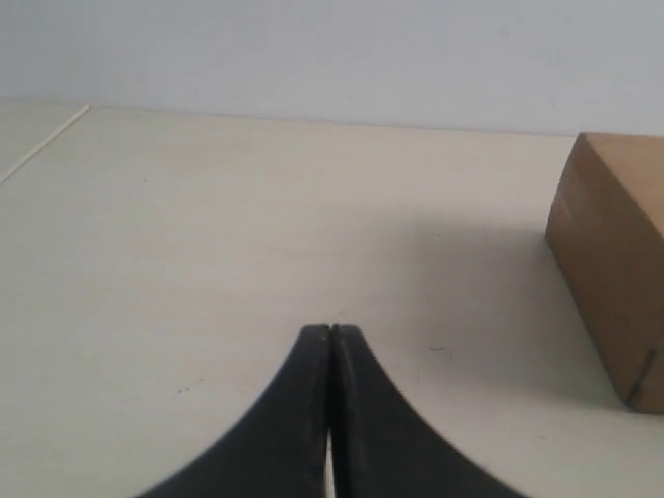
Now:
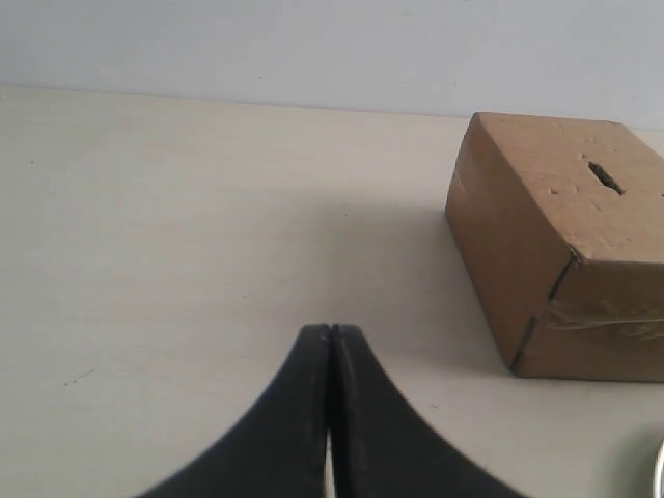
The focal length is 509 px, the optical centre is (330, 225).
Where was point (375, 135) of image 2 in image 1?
[468, 155]
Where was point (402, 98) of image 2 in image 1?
[497, 117]
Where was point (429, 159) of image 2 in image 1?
[527, 180]
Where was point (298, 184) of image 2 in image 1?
[391, 204]
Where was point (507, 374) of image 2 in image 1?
[623, 408]
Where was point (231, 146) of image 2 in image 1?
[326, 167]
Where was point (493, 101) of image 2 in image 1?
[597, 119]
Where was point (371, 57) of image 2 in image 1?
[466, 78]
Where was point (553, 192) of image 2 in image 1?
out of view
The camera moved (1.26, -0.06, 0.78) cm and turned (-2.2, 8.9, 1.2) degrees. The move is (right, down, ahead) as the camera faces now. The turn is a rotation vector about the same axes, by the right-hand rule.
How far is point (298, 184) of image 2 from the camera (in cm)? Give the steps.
In image 1: (391, 204)
Lens distortion: small
Without the rotation = (391, 204) rotated by (2.2, -8.9, -1.2) degrees = (311, 184)
Shift in x = 311 − 298 = 13 px
Pixels from centre = 311 − 330 = -19 px
Depth = (focal length × move right − pixels from centre × move ahead) / shift = (509 × 1.26 − (-19) × 0.78) / 13 = (641.34 − (-14.82)) / 13 = 656.16 / 13 = 50.5 cm
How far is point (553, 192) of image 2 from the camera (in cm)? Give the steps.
In image 1: out of view, so can't triangulate
Depth ≈ 33.1 cm
